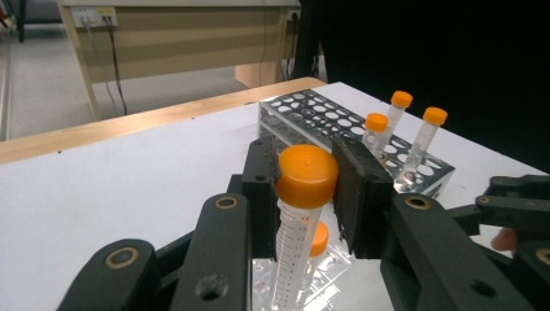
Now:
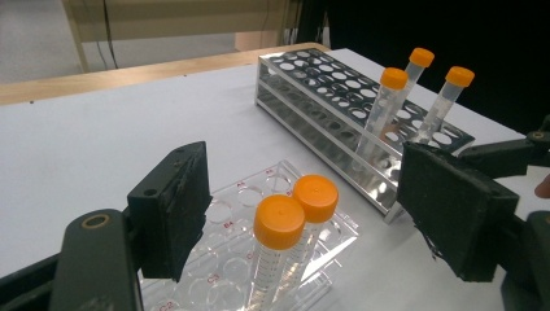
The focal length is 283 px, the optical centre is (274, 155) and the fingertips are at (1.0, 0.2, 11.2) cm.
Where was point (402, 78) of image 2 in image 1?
[383, 122]
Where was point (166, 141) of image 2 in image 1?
[181, 182]
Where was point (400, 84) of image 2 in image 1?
[381, 127]
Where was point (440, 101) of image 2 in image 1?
[420, 137]
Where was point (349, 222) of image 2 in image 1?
[342, 252]
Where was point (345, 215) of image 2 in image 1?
[338, 247]
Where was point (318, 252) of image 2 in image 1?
[319, 279]
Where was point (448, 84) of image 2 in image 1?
[425, 123]
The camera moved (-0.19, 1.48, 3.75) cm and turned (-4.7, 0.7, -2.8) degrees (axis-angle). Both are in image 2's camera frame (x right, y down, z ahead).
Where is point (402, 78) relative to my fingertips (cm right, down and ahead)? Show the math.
Same point in image 1: (383, 122)
Lens distortion: small
Without the rotation = (383, 122) rotated by (4.7, -0.7, 2.8) degrees = (382, 104)
Parallax in y = 104 - 78 = 26 px
Pixels from centre = 104 - 155 = -51 px
Depth = (focal length · move down - pixels from centre · move ahead) / parallax = (283 · 1.48 - (-51) · 3.75) / 26 = (418.84 - (-191.25)) / 26 = 610.09 / 26 = 23.5 cm
Right of the camera = (x - centre x) · depth / focal length = (402 - 274) · 23.5 / 283 = 10.6 cm
Down from the camera = (y - centre y) · depth / focal length = (78 - 155) · 23.5 / 283 = -6.4 cm
Offset = (right, down, depth) - fingertips = (10.6, -6.4, 23.5) - (1.0, 0.2, 11.2) = (9.6, -6.6, 12.3) cm
Between the fingers? no
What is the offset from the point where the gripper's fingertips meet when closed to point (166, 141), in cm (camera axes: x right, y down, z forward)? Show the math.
Same point in image 1: (181, 182)
Lens distortion: small
Without the rotation = (181, 182) rotated by (4.7, -0.7, 2.8) degrees = (177, 154)
Parallax in y = 154 - 141 = 13 px
Pixels from centre = 154 - 155 = -1 px
Depth = (focal length · move down - pixels from centre · move ahead) / parallax = (283 · 1.48 - (-1) · 3.75) / 13 = (418.84 - (-3.75)) / 13 = 422.59 / 13 = 32.5 cm
Right of the camera = (x - centre x) · depth / focal length = (166 - 274) · 32.5 / 283 = -12.4 cm
Down from the camera = (y - centre y) · depth / focal length = (141 - 155) · 32.5 / 283 = -1.6 cm
Offset = (right, down, depth) - fingertips = (-12.4, -1.6, 32.5) - (1.0, 0.2, 11.2) = (-13.4, -1.8, 21.3) cm
Between the fingers? no
